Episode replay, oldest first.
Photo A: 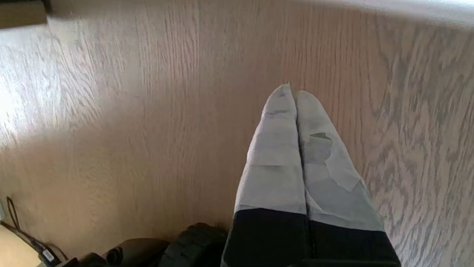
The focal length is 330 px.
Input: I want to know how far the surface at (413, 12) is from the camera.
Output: The camera is 24.9 centimetres from the surface at (413, 12).
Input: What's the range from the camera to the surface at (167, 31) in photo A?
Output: Depth: 48.4 centimetres.
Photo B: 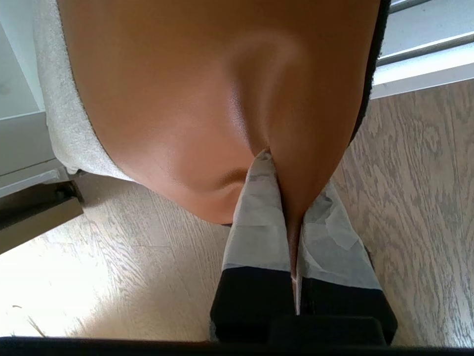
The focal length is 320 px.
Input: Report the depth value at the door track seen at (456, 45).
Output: Its depth is about 25.3 centimetres.
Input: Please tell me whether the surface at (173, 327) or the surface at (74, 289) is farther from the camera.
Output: It's the surface at (74, 289).
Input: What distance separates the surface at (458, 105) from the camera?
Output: The depth is 30.4 centimetres.
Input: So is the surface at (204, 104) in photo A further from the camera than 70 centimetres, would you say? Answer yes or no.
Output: No.
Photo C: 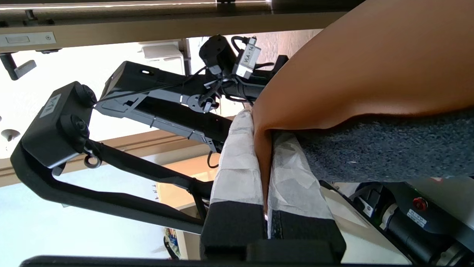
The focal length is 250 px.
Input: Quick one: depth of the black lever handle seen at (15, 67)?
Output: Estimated at 50.7 centimetres.
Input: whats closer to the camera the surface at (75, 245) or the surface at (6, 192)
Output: The surface at (6, 192), it seems.
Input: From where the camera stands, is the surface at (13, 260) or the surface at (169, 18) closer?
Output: The surface at (169, 18) is the nearer one.
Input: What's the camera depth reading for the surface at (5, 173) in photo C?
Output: It's about 119.3 centimetres away.
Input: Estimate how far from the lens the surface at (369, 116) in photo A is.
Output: I'd estimate 35.1 centimetres.
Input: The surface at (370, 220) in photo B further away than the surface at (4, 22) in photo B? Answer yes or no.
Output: No.
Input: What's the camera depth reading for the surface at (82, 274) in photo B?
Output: Close to 91.9 centimetres.
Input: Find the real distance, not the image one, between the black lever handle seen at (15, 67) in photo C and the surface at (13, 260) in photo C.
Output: About 137.4 centimetres, straight-line.
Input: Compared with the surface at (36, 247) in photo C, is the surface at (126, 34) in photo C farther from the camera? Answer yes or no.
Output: No.
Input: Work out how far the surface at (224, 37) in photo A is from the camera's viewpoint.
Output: It's 42.8 centimetres away.
